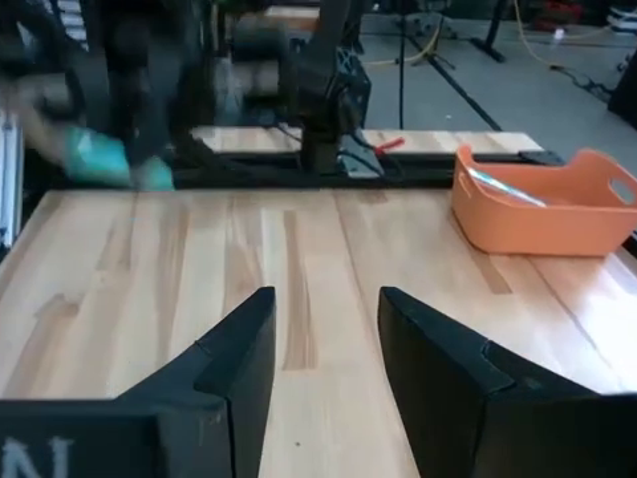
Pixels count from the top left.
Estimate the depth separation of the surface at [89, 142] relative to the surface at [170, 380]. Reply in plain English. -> The surface at [89, 142] is farther from the camera than the surface at [170, 380] by 0.171 meters.
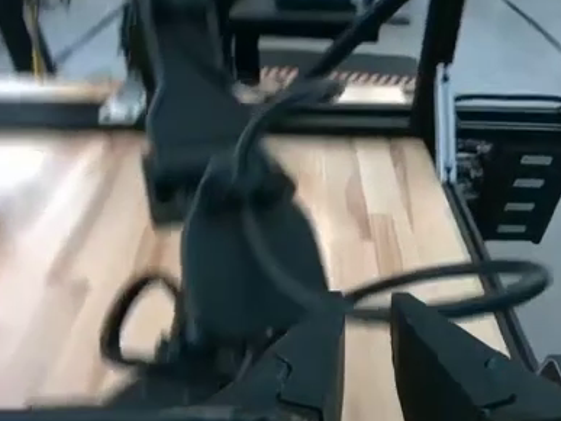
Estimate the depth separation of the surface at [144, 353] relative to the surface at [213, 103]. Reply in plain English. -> The surface at [144, 353] is farther from the camera than the surface at [213, 103] by 0.080 meters.
